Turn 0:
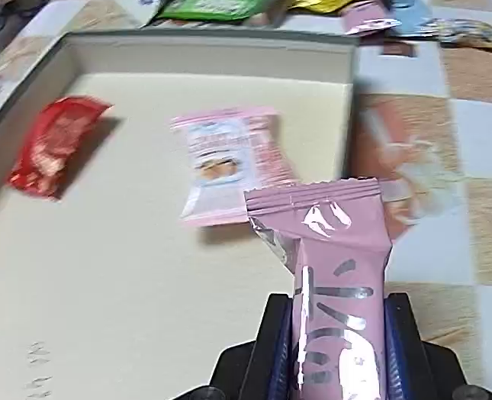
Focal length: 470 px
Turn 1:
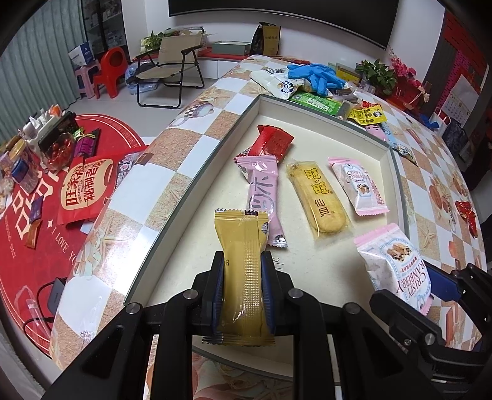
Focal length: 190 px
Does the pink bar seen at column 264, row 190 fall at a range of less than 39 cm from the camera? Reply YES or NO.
YES
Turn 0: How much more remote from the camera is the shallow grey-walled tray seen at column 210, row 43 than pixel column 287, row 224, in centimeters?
Close to 15.5 cm.
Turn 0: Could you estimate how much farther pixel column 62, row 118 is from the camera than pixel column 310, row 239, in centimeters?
The gap is 13.1 cm.
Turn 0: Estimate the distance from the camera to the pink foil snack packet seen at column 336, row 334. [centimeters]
Looks like 10.6 cm.
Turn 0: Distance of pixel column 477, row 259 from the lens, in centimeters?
It's roughly 19.2 cm from the lens.
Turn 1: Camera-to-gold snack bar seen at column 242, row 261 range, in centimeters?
I'd estimate 10.6 cm.
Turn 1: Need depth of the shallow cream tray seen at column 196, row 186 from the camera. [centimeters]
Somewhere near 15.5 cm.
